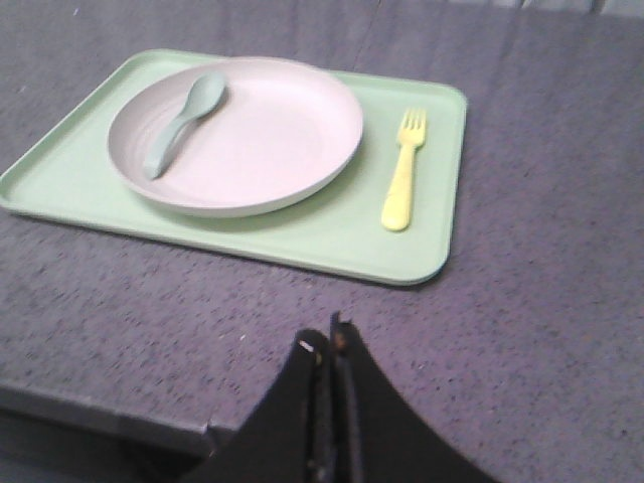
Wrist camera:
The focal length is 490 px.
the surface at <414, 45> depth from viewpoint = 60 cm
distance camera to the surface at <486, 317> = 33 cm
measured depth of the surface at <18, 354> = 32 cm
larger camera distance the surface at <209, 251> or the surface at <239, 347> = the surface at <209, 251>
